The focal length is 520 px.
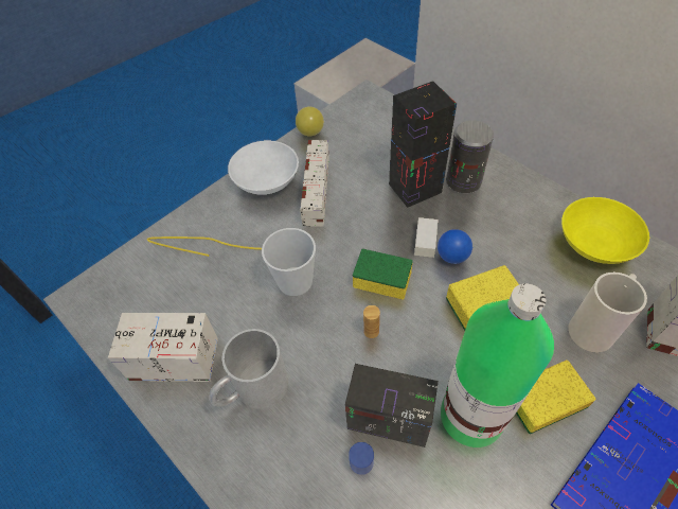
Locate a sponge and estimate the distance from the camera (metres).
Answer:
(382, 274), 0.823 metres

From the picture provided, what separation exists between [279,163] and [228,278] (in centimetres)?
27.0

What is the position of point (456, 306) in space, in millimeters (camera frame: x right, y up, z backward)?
(180, -81, -802)

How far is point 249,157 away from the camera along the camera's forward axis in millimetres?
1017

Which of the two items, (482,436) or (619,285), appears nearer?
(482,436)

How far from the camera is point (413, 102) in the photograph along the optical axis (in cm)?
81.1

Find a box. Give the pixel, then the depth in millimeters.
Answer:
(421,142), 834 millimeters

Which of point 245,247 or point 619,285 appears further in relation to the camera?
point 245,247

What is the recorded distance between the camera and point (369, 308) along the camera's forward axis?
764 millimetres

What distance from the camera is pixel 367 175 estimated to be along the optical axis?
1.00 m

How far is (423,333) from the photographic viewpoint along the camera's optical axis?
2.627ft

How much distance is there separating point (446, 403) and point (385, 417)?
0.09 m

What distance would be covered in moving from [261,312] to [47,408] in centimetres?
128.6

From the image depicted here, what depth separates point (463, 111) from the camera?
1.30m

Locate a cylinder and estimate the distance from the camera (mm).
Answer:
(371, 321), 757 mm

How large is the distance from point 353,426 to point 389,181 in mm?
466

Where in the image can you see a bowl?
(605, 230)

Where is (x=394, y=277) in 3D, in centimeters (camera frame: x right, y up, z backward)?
(8.7, -3.6, -81.9)

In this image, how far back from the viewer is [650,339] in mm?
762

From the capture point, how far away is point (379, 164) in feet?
3.35

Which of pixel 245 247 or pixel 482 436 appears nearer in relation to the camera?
pixel 482 436
